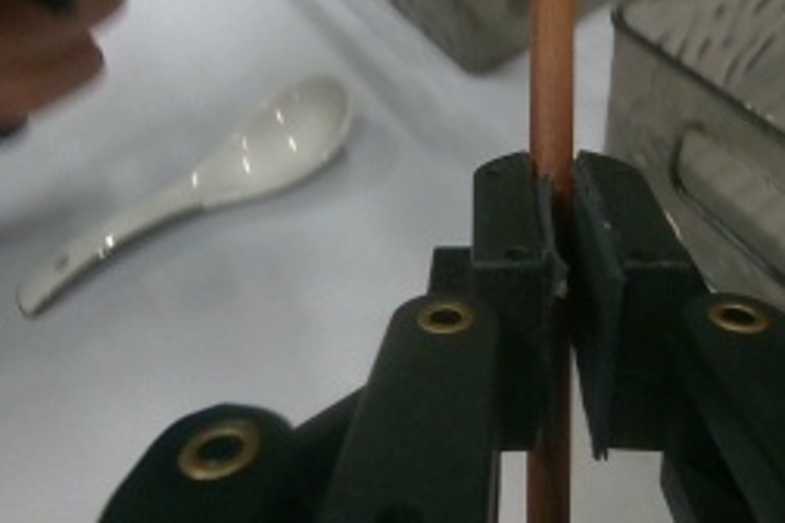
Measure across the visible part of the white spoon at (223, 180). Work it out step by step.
True size ≈ 13.3 cm
Edge pixels: (23, 314), (347, 98)
Apparent size = √((347 − 23)² + (314 − 98)²) = 389 px
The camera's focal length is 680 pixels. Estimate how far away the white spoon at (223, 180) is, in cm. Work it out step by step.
Distance from the camera = focal length × true size / apparent size = 680 × 13.3 / 389 = 23.2 cm
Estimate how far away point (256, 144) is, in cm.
26.0
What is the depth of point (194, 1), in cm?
33.7
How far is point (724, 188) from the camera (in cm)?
19.9
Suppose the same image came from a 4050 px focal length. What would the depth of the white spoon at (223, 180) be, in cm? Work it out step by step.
Distance from the camera = focal length × true size / apparent size = 4050 × 13.3 / 389 = 138.5 cm
